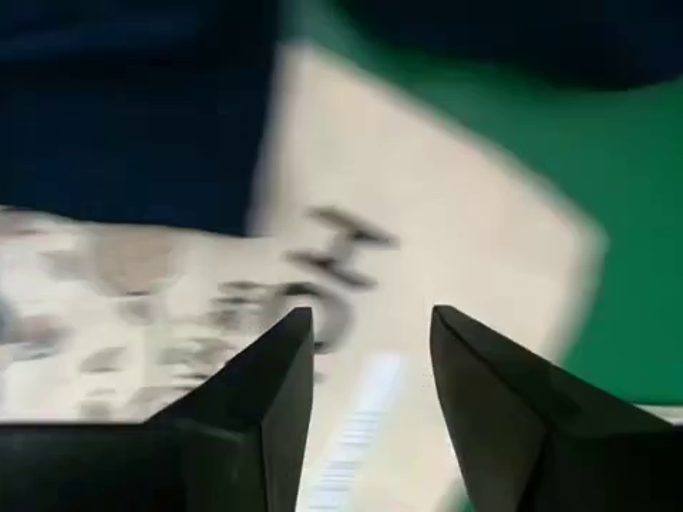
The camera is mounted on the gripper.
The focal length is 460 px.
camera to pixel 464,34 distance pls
16.7 centimetres
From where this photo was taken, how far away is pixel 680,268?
19.1 centimetres
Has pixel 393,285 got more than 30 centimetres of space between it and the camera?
No
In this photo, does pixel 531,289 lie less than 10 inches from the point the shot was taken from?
Yes
